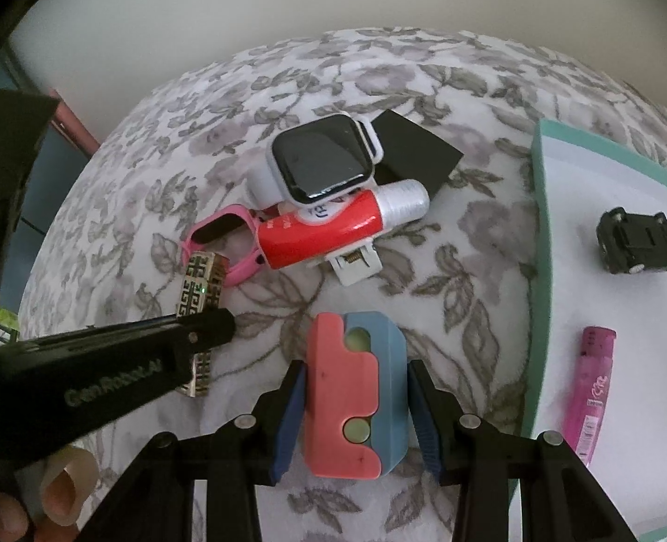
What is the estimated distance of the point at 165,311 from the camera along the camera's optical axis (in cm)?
17.6

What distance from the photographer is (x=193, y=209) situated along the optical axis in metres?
0.213

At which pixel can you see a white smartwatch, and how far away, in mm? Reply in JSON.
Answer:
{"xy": [321, 159], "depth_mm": 104}

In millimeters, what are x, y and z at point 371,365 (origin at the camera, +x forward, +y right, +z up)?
(105, 14, -36)

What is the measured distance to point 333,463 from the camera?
9.1 cm

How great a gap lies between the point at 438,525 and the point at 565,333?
108mm

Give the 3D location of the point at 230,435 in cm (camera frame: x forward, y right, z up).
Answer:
(6.7, -2.9, -4.5)

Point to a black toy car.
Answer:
[641, 241]

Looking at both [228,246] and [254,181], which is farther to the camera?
[228,246]

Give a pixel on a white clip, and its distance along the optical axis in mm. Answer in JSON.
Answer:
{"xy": [356, 262], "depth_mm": 147}

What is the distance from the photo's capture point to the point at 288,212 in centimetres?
11.8

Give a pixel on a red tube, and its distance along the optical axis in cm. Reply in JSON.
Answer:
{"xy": [335, 227], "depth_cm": 11.4}

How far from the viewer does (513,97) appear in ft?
0.572

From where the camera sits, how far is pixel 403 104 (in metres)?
0.199

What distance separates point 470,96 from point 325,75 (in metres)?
0.154

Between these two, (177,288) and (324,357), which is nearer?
(324,357)

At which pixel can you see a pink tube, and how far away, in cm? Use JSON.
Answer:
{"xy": [589, 388], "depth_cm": 7.8}

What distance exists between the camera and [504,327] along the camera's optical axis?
11.5 cm

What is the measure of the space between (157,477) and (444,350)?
0.393 ft

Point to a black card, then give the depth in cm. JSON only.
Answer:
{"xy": [414, 152], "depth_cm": 13.3}

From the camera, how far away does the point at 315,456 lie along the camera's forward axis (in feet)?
0.305

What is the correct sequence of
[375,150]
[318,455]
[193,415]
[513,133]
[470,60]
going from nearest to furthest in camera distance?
[318,455] → [375,150] → [193,415] → [513,133] → [470,60]

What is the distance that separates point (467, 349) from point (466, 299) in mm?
24
